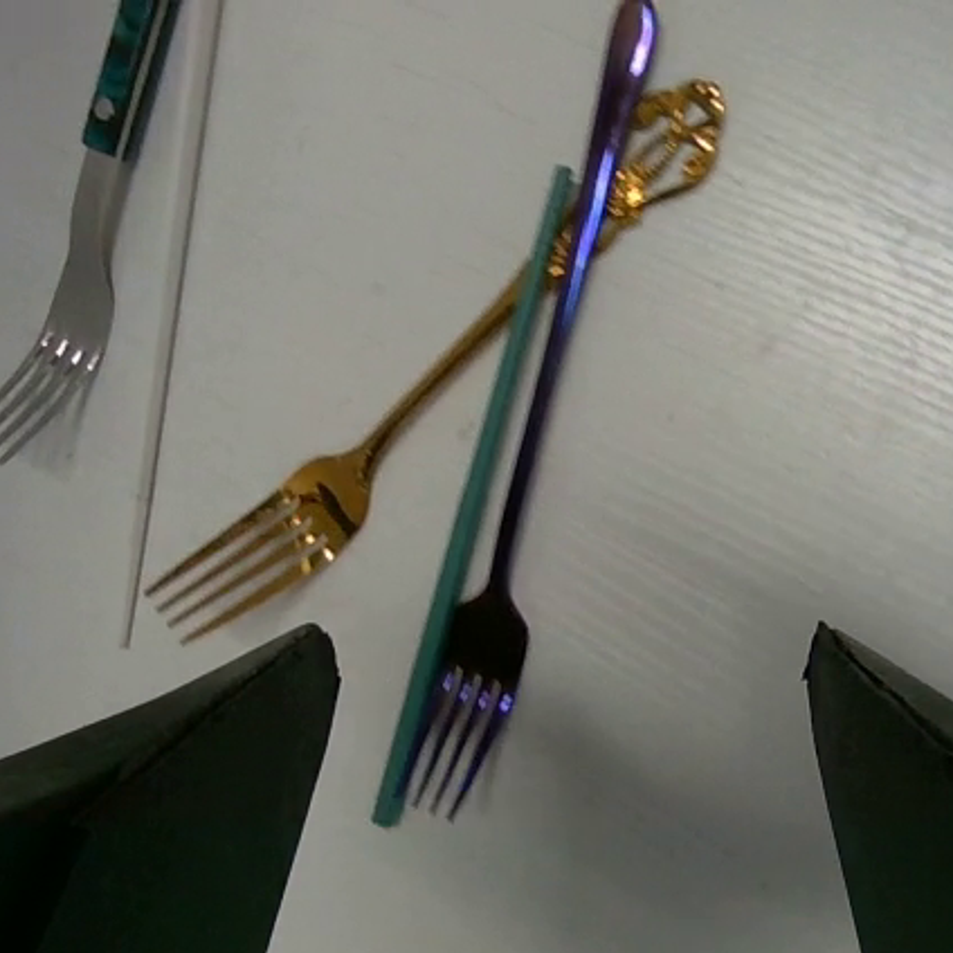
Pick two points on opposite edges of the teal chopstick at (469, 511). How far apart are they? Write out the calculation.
Actual span ≈ 19.1 cm
Edges: (384, 826), (563, 167)
Apparent span = √((563 - 384)² + (826 - 167)²) = 683 px
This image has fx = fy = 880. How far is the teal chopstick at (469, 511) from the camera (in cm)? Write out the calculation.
Distance from the camera = focal length · actual span / apparent span = 880 · 19.1 / 683 = 24.6 cm
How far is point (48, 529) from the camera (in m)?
0.29
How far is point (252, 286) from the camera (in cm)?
25.9
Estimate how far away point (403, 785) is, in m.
0.26
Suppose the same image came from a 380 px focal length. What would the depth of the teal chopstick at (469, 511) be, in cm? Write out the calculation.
Distance from the camera = focal length · actual span / apparent span = 380 · 19.1 / 683 = 10.6 cm
